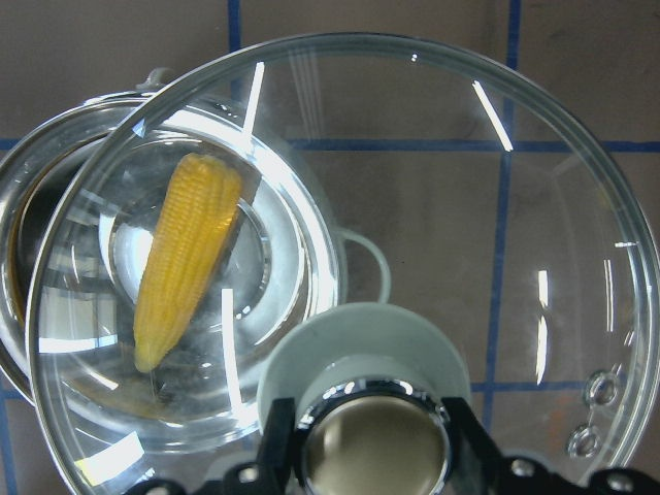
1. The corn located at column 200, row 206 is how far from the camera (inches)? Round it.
approx. 13in
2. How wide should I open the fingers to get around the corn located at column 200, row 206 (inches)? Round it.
approx. 2in
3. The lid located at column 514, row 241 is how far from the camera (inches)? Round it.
approx. 18in
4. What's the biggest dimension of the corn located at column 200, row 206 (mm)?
approx. 157mm
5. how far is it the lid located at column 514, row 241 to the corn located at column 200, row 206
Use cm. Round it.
approx. 29cm
